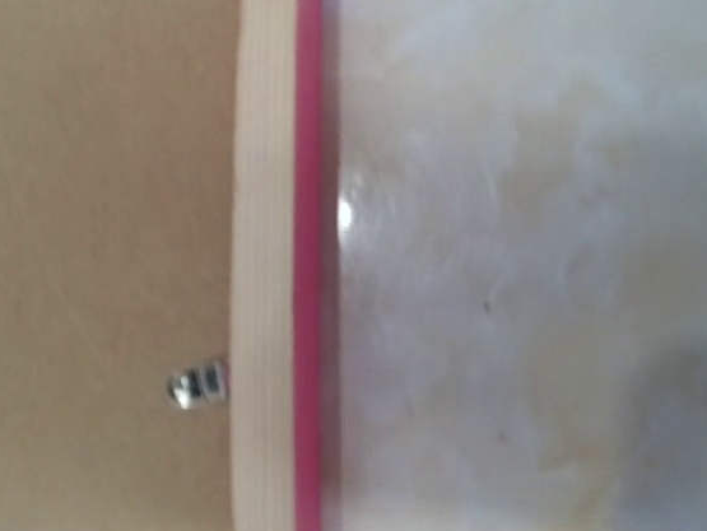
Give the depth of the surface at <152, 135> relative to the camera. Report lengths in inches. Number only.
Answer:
6.2
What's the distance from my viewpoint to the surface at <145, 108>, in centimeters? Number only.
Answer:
15.8
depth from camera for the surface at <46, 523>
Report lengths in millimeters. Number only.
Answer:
156
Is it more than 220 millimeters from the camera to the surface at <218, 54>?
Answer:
no
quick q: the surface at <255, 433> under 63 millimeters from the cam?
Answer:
no
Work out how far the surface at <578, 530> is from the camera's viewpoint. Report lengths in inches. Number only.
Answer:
5.3
